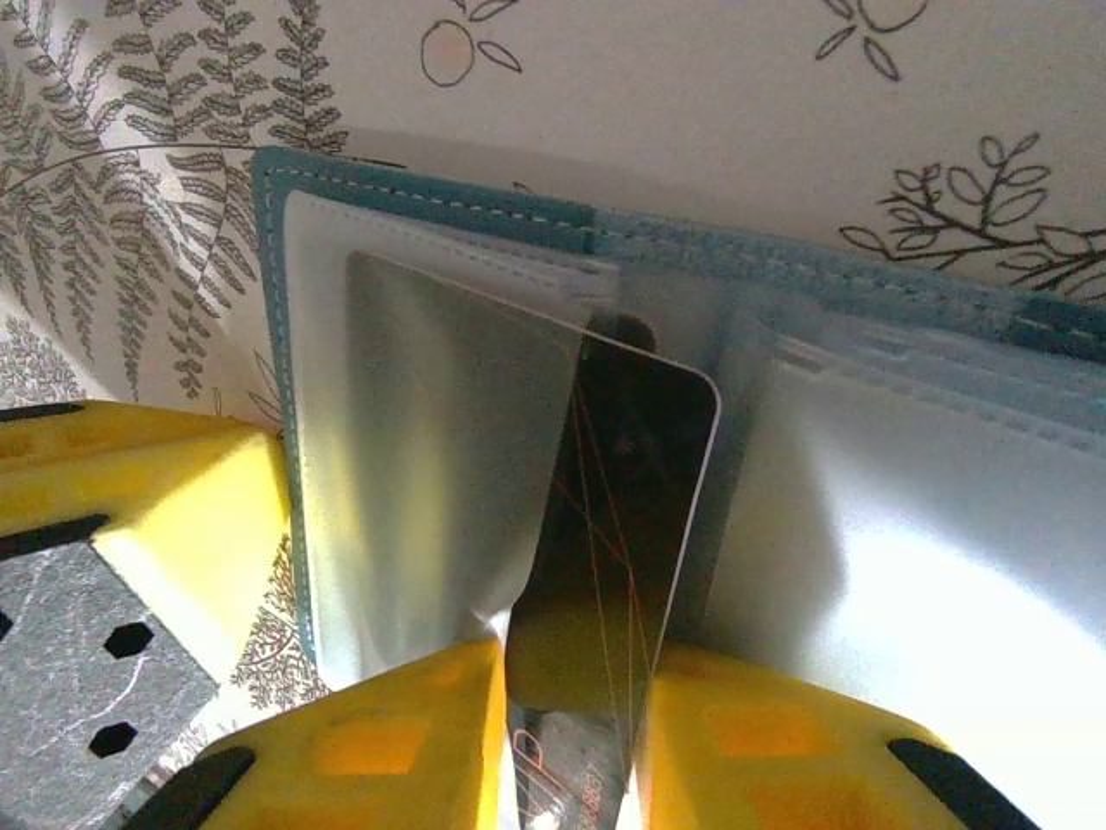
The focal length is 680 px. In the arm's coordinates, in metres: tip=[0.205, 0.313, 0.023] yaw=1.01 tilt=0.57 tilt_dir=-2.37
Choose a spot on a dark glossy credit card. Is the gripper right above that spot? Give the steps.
Dark glossy credit card: at (621, 504)
Spot straight below the gripper: (566, 671)
Offset right in the picture ≈ 0.008 m
Offset up in the picture ≈ 0.027 m
Picture right, in the arm's axes = (cos(yaw), sin(yaw)) = (cos(1.01), sin(1.01)) = (0.532, 0.847)
Picture up, in the arm's axes = (-sin(yaw), cos(yaw)) = (-0.847, 0.532)
Move = offset right × picture right + offset up × picture up = 0.008 × (0.532, 0.847) + 0.027 × (-0.847, 0.532) = (-0.019, 0.021) m
New position = tip + move = (0.205, 0.313) + (-0.019, 0.021) = (0.186, 0.334) m
Distance to move = √((-0.019)² + 0.021²) = 0.028 m
Lined up (within 0.02 m)? 0.028 ≥ 0.02, so no
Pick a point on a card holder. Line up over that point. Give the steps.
Card holder: at (434, 203)
Spot straight below the gripper: (566, 671)
Offset right in the picture ≈ -0.022 m
Offset up in the picture ≈ 0.062 m
Picture right, in the arm's axes = (cos(yaw), sin(yaw)) = (cos(1.01), sin(1.01)) = (0.532, 0.847)
Picture up, in the arm's axes = (-sin(yaw), cos(yaw)) = (-0.847, 0.532)
Move = offset right × picture right + offset up × picture up = -0.022 × (0.532, 0.847) + 0.062 × (-0.847, 0.532) = (-0.064, 0.014) m
New position = tip + move = (0.205, 0.313) + (-0.064, 0.014) = (0.141, 0.327) m
Distance to move = √((-0.064)² + 0.014²) = 0.066 m
Lined up before moving (within 0.02 m)? 0.066 ≥ 0.02, so no
